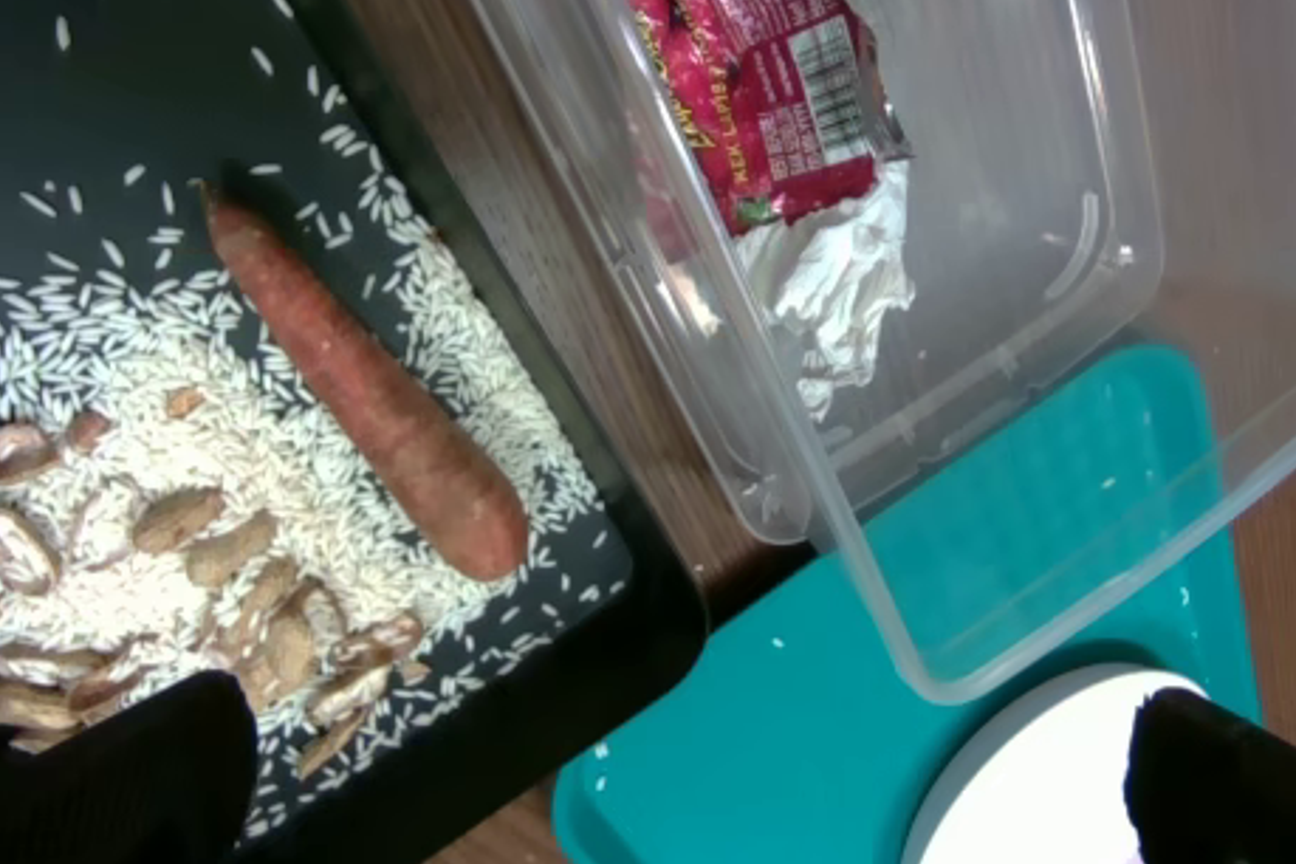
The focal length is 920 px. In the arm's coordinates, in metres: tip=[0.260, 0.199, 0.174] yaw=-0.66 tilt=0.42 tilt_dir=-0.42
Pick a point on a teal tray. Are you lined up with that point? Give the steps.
Teal tray: pixel (777, 712)
Spot straight below the gripper: (431, 304)
Gap right in the picture ~ 0.116 m
Gap up in the picture ~ -0.175 m
Picture right, in the arm's axes = (cos(yaw), sin(yaw)) = (cos(-0.66), sin(-0.66)) = (0.790, -0.613)
Picture up, in the arm's axes = (-sin(yaw), cos(yaw)) = (0.613, 0.790)
Move = gap right * picture right + gap up * picture up = 0.116 * (0.790, -0.613) + (-0.175) * (0.613, 0.790) = (-0.016, -0.209) m
Target = tip + move = (0.260, 0.199) + (-0.016, -0.209) = (0.244, -0.010) m
Distance to move = sqrt((-0.016)**2 + (-0.209)**2) = 0.210 m
Lined up (within 0.02 m)? 0.210 >= 0.02, so no
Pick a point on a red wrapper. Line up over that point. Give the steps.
Red wrapper: pixel (749, 29)
Spot straight below the gripper: (431, 304)
Gap right in the picture ~ 0.075 m
Gap up in the picture ~ 0.071 m
Picture right, in the arm's axes = (cos(yaw), sin(yaw)) = (cos(-0.66), sin(-0.66)) = (0.790, -0.613)
Picture up, in the arm's axes = (-sin(yaw), cos(yaw)) = (0.613, 0.790)
Move = gap right * picture right + gap up * picture up = 0.075 * (0.790, -0.613) + 0.071 * (0.613, 0.790) = (0.103, 0.010) m
Target = tip + move = (0.260, 0.199) + (0.103, 0.010) = (0.363, 0.209) m
Distance to move = sqrt(0.103**2 + 0.010**2) = 0.103 m
Already lined up (within 0.02 m)? 0.103 >= 0.02, so no
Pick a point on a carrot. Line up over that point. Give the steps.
Carrot: pixel (368, 382)
Spot straight below the gripper: (431, 304)
Gap right in the picture ~ -0.020 m
Gap up in the picture ~ -0.015 m
Picture right, in the arm's axes = (cos(yaw), sin(yaw)) = (cos(-0.66), sin(-0.66)) = (0.790, -0.613)
Picture up, in the arm's axes = (-sin(yaw), cos(yaw)) = (0.613, 0.790)
Move = gap right * picture right + gap up * picture up = -0.020 * (0.790, -0.613) + (-0.015) * (0.613, 0.790) = (-0.025, 0.000) m
Target = tip + move = (0.260, 0.199) + (-0.025, 0.000) = (0.235, 0.199) m
Distance to move = sqrt((-0.025)**2 + 0.000**2) = 0.025 m
Already lined up (within 0.02 m)? 0.025 >= 0.02, so no
